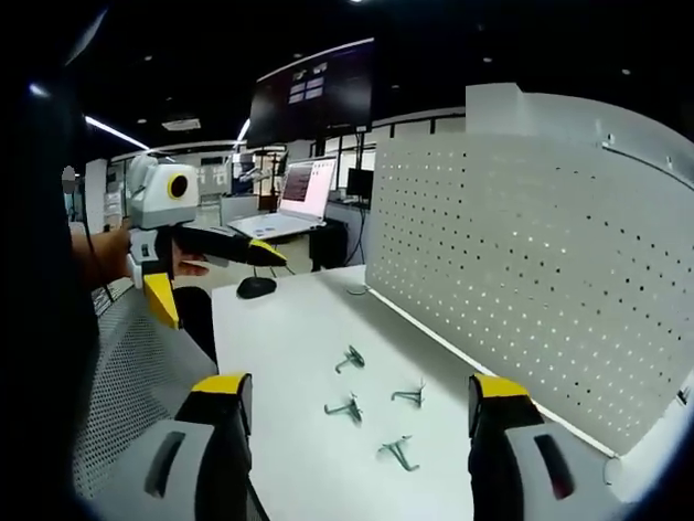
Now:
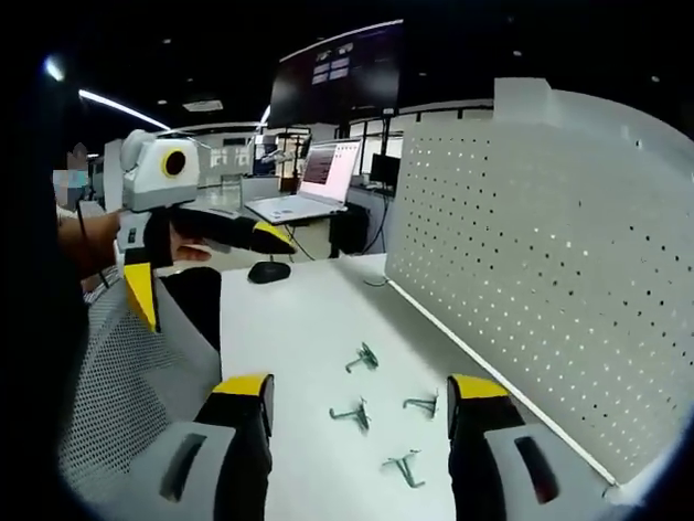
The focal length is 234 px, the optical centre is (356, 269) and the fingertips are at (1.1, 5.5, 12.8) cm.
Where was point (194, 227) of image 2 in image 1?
[195, 245]
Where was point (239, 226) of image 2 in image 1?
[237, 243]
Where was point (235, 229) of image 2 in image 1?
[233, 245]
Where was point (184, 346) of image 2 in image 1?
[185, 356]
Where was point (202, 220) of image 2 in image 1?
[202, 237]
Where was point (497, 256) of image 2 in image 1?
[473, 260]
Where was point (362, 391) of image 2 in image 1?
[352, 388]
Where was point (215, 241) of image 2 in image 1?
[215, 256]
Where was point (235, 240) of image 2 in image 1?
[233, 255]
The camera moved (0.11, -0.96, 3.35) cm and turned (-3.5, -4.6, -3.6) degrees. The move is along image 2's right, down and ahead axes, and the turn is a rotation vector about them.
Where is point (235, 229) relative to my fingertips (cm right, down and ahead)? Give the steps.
Match in image 1: (233, 245)
Lens distortion: too large to triangulate
Depth by eye ~ 20.0 cm
Right of the camera ~ -11.5 cm
Down from the camera ~ -3.8 cm
Offset = (right, down, depth) - fingertips = (-11.5, -3.8, 20.0) - (1.1, 5.5, 12.8) = (-12.6, -9.3, 7.2) cm
Between the fingers? no
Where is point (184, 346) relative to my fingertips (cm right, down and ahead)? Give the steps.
Match in image 1: (185, 356)
Lens distortion: too large to triangulate
Depth by eye ~ 23.4 cm
Right of the camera ~ -22.5 cm
Down from the camera ~ 10.1 cm
Offset = (right, down, depth) - fingertips = (-22.5, 10.1, 23.4) - (1.1, 5.5, 12.8) = (-23.6, 4.6, 10.6) cm
Between the fingers? no
